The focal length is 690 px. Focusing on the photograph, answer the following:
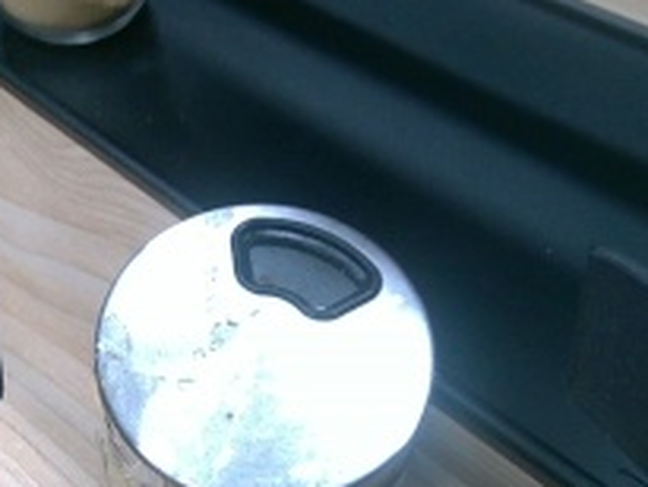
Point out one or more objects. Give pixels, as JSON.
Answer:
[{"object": "silver lid", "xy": [263, 371]}]

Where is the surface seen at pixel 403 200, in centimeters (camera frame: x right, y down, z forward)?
(2.6, -1.5, 24.6)

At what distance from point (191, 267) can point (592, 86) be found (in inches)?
8.46

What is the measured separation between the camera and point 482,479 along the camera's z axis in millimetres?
200

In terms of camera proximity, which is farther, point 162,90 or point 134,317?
point 162,90

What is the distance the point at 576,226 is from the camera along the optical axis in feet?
0.804

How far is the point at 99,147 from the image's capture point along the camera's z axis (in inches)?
9.76

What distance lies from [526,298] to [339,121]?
0.309 ft

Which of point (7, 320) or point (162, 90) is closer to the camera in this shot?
point (7, 320)

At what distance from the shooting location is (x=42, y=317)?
0.704ft

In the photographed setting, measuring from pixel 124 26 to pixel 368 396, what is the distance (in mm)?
228

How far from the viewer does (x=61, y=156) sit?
0.257 metres

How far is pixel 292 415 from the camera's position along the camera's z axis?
0.381 ft

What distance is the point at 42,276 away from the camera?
8.81 inches

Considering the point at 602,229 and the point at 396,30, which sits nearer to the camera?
the point at 602,229

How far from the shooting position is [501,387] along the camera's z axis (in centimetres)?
20.7

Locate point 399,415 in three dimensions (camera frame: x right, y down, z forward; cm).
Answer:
(1.2, 2.9, 11.8)

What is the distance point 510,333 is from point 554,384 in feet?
0.061
